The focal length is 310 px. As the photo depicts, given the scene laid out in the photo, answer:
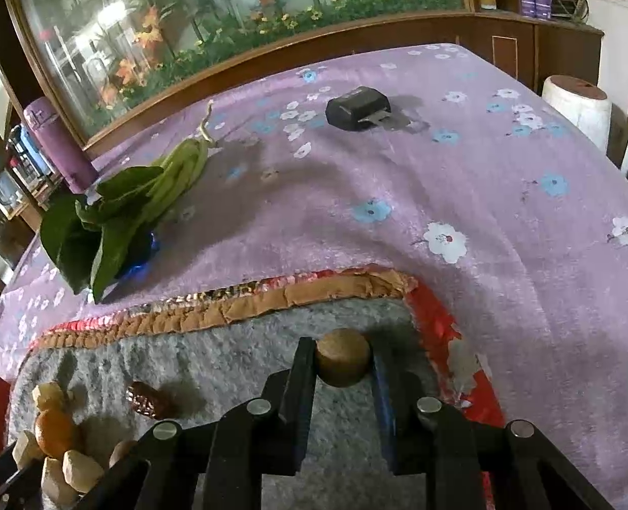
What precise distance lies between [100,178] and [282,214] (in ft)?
1.601

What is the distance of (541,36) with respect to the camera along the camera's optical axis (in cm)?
72.3

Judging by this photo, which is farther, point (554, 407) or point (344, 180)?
point (344, 180)

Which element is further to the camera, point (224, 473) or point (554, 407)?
point (554, 407)

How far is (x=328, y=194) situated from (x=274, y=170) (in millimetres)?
71

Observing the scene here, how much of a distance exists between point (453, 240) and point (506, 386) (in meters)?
0.084

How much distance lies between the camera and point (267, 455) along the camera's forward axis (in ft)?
0.211

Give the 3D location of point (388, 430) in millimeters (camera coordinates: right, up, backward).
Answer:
(18, -45, -69)

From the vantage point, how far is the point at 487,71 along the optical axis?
290 mm

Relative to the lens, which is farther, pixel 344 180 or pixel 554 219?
pixel 344 180

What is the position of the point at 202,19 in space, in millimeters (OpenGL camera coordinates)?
(-466, 935, -921)

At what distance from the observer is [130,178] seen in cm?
19.5

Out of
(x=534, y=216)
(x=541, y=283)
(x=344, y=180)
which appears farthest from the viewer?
(x=344, y=180)

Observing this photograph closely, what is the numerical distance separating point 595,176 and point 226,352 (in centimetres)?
25.6

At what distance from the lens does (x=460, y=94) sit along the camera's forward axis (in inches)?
10.46

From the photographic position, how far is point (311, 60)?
1.011 meters

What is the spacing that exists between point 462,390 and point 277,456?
0.239ft

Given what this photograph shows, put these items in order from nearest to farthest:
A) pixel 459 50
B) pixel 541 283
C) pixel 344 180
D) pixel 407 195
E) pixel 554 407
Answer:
1. pixel 554 407
2. pixel 541 283
3. pixel 407 195
4. pixel 344 180
5. pixel 459 50

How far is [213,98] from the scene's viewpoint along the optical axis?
51.6 centimetres

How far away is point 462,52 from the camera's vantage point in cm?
35.0

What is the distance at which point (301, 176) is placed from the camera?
9.55 inches

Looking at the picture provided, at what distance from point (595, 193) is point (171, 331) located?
27.4 centimetres

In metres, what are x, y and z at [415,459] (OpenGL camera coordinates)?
(0.023, -0.049, -0.060)
